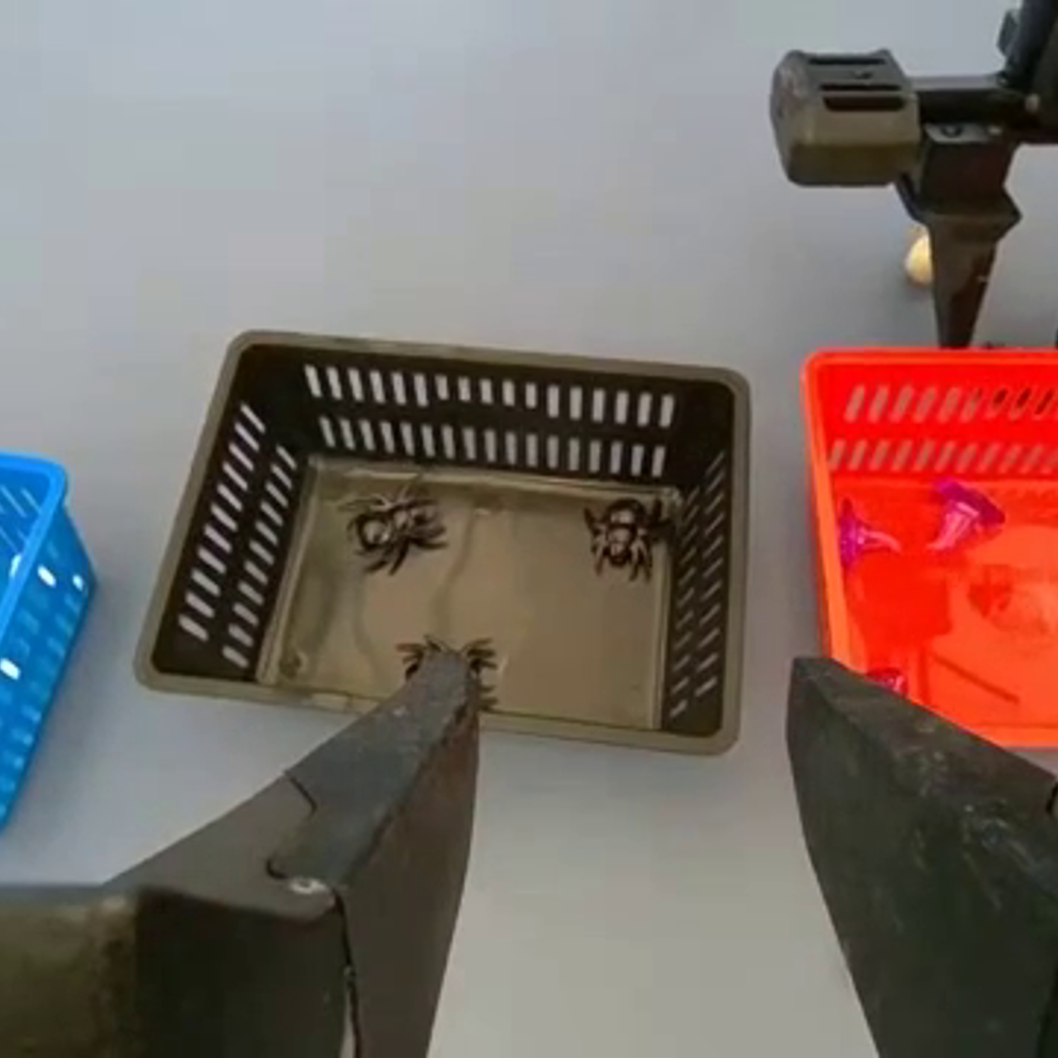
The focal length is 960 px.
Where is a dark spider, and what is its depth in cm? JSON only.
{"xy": [633, 524], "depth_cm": 31.1}
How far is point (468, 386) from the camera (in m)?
0.289
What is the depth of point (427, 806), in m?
0.082
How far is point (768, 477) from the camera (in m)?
0.322
